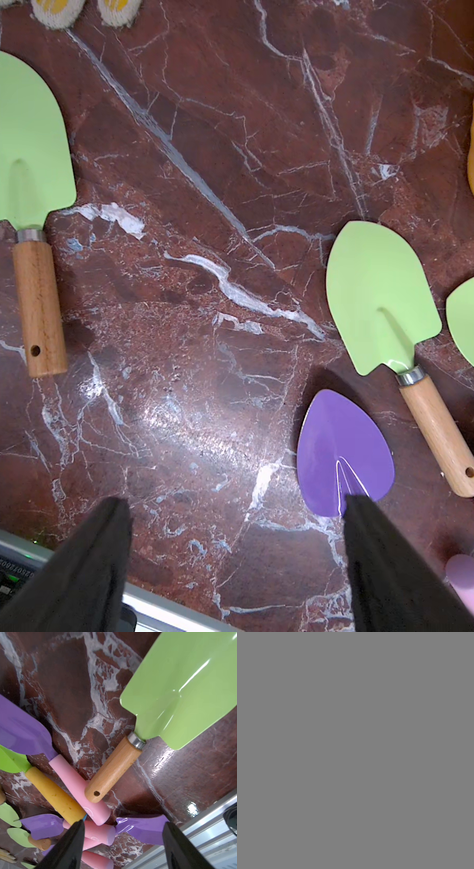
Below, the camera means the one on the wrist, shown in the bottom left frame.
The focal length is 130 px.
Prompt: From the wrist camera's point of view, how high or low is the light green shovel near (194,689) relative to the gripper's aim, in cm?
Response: Up: 8.2 cm

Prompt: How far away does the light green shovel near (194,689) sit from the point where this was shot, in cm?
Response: 10.1 cm

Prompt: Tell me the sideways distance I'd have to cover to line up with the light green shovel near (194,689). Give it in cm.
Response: Right: 5.3 cm

